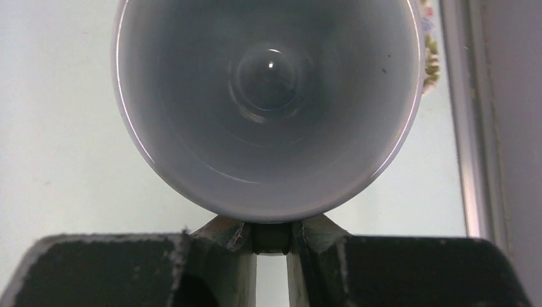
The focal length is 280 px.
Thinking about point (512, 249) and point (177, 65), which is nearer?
point (177, 65)

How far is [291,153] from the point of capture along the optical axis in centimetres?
10.1

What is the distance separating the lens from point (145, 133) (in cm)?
8.0

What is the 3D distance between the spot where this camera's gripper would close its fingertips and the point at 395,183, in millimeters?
133

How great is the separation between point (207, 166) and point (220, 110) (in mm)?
34

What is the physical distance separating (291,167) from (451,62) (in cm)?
21.2

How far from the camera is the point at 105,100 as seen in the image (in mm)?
259

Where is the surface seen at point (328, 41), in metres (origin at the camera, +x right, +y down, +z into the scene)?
(0.022, -0.044, 0.107)

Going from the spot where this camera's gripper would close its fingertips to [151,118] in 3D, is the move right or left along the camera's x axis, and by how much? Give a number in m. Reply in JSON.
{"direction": "left", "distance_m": 0.036}

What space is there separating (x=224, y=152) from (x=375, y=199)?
177 millimetres

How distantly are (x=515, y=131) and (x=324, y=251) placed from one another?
0.912 ft

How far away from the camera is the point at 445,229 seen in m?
0.228

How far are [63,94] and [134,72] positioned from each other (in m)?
0.248

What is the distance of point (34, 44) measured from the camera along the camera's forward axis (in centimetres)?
26.6

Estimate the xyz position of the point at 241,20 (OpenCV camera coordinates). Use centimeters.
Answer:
(-1.3, -5.6, 11.4)

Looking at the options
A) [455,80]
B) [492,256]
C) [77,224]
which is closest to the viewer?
[492,256]

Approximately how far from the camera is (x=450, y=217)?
0.228 metres

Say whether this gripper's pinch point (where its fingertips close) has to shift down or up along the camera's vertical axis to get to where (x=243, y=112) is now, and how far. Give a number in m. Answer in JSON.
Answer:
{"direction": "up", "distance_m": 0.036}

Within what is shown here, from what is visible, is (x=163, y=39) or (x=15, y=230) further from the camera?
(x=15, y=230)

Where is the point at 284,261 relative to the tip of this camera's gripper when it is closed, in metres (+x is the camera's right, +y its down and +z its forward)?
(0.011, 0.078, 0.093)

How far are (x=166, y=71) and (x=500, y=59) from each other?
11.24 inches

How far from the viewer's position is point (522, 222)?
0.227 metres

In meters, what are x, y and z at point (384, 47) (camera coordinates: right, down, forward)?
(0.034, -0.033, 0.084)

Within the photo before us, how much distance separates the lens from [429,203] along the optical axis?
23.0 centimetres

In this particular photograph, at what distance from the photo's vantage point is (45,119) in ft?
0.870

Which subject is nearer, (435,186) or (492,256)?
(492,256)

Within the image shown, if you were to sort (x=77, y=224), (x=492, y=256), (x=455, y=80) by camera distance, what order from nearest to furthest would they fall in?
(x=492, y=256) < (x=455, y=80) < (x=77, y=224)
